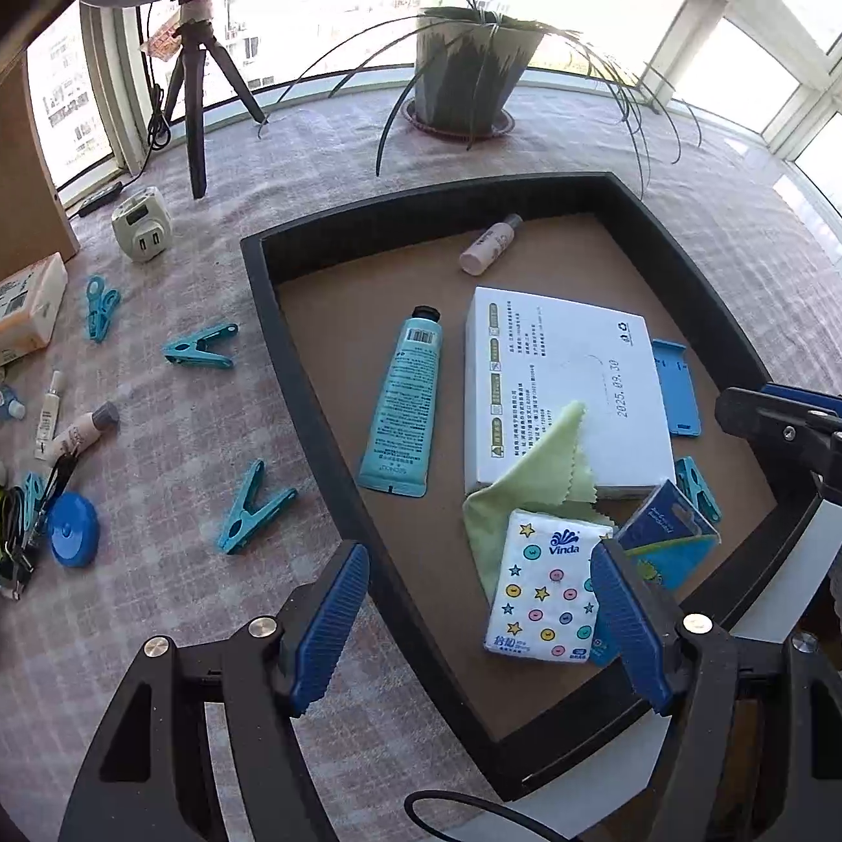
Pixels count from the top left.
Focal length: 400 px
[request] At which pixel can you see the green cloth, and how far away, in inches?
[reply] (539, 467), 7.4 inches
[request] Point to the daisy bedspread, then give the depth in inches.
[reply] No daisy bedspread visible.
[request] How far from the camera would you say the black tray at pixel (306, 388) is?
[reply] 6.7 inches.
